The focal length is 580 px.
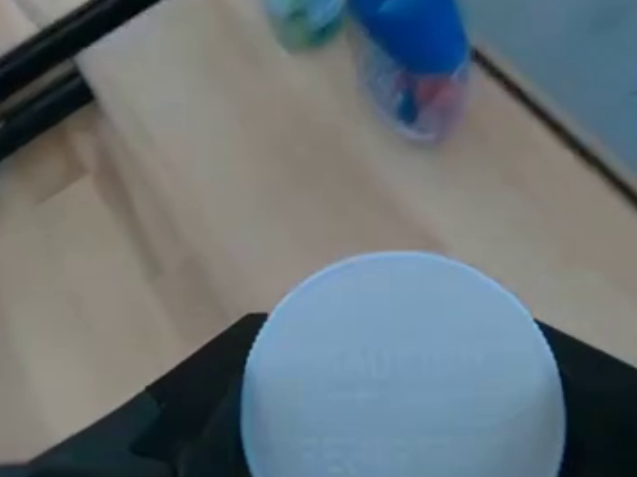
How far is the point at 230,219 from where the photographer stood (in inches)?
12.93

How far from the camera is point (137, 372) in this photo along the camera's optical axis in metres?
0.35

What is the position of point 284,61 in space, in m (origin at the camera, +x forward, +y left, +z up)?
(0.367, 0.021, 0.112)

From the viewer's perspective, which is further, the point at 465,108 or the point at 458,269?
the point at 465,108

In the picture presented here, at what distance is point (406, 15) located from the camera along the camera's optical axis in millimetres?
249

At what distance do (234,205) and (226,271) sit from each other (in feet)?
0.13

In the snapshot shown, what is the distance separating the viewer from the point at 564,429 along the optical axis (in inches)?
3.09

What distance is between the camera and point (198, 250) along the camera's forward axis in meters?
0.33

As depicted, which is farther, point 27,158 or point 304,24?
point 27,158

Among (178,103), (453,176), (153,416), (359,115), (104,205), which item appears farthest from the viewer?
(104,205)

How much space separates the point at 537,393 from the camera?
7.8cm

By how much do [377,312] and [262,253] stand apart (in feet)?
0.78

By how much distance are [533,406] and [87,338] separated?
340mm

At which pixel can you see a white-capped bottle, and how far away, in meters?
(404, 404), 0.078 meters

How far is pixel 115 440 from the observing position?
60mm

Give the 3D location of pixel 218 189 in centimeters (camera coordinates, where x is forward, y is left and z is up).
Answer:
(33.9, 5.8, 2.9)

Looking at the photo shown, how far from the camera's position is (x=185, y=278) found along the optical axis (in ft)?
1.21

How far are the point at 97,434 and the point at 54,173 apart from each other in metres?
0.41
